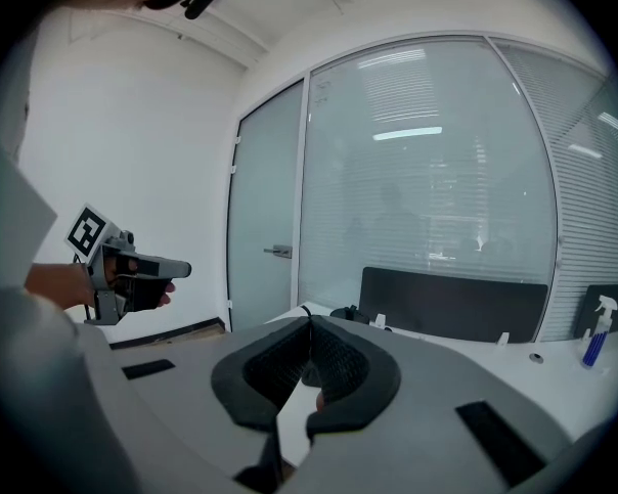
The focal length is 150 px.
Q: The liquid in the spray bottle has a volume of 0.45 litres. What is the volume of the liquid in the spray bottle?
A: The liquid in the spray bottle has a volume of 0.45 litres.
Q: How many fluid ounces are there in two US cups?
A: There are 16 US fluid ounces in two US cups.
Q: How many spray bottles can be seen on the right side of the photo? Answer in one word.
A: One
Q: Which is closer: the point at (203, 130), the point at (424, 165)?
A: the point at (424, 165)
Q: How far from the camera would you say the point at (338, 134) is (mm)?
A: approx. 686 millimetres
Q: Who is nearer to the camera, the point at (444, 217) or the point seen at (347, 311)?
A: the point seen at (347, 311)
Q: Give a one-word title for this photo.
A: Office
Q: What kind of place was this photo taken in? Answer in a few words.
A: An office with glass partitions
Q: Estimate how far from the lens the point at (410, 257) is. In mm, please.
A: approx. 535 millimetres
